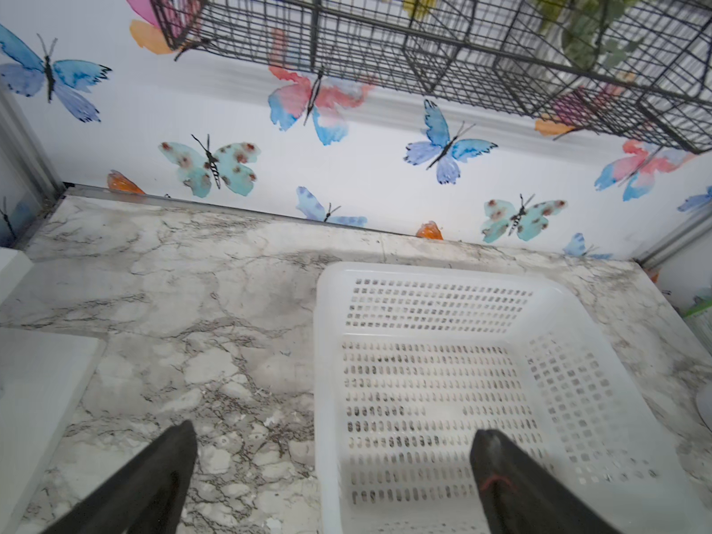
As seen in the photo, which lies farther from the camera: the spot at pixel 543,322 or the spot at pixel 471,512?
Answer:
The spot at pixel 543,322
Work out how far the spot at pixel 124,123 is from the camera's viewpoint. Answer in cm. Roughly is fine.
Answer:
About 41 centimeters
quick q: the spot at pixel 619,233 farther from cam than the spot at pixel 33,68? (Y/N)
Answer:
Y
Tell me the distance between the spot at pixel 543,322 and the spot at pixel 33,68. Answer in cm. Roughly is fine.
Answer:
About 73 centimeters
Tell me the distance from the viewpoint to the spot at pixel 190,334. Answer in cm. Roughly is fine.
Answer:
About 36 centimeters
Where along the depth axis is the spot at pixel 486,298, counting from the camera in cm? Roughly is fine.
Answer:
About 42 centimeters
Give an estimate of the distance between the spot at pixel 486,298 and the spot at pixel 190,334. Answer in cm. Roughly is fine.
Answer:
About 39 centimeters
